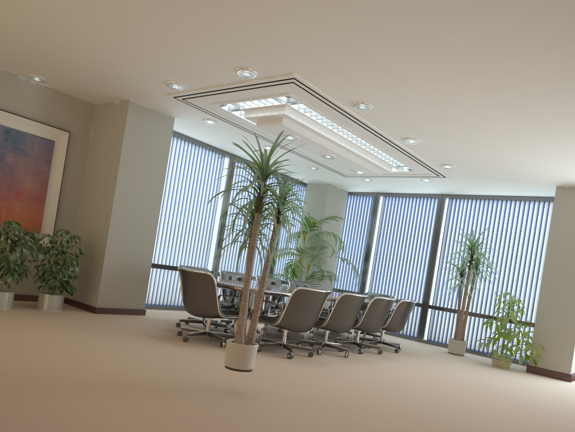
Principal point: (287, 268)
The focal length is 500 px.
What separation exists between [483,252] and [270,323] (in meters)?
4.91

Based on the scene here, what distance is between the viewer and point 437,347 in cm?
963

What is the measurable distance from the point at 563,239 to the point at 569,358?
186cm

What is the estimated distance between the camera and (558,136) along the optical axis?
18.9ft

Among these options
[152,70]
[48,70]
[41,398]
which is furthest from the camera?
[48,70]

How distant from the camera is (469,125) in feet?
19.1

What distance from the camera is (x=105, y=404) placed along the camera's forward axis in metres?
3.14

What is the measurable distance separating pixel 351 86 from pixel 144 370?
352cm

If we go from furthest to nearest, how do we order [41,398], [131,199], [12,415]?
[131,199] > [41,398] > [12,415]

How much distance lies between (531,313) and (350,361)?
14.8 feet

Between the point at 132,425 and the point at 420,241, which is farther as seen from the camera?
the point at 420,241

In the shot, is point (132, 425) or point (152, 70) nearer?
point (132, 425)

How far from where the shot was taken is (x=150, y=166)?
7.34m

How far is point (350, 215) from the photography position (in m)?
11.5

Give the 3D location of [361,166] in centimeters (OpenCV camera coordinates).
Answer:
(119, -165, 800)

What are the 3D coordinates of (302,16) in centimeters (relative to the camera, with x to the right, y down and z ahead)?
(12, -202, 397)

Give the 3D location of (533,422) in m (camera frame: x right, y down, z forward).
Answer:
(2.25, 1.40, 4.53)

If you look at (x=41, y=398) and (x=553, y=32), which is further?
(x=553, y=32)

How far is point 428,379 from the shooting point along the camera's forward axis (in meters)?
5.86

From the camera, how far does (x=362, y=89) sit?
528cm

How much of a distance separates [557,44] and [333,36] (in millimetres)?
1747

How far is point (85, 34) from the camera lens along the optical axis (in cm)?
498

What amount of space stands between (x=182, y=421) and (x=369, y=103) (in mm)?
4163
